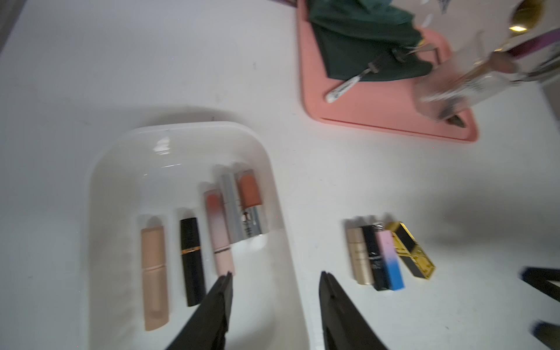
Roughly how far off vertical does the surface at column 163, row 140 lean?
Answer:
10°.
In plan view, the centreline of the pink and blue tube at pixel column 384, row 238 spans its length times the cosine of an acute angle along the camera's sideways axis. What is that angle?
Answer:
81°.
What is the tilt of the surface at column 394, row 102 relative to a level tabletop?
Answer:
1°.
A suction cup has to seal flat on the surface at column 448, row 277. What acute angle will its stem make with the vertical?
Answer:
0°.
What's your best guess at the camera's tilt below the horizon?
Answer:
67°.
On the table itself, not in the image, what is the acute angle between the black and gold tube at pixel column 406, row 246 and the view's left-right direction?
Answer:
53°.
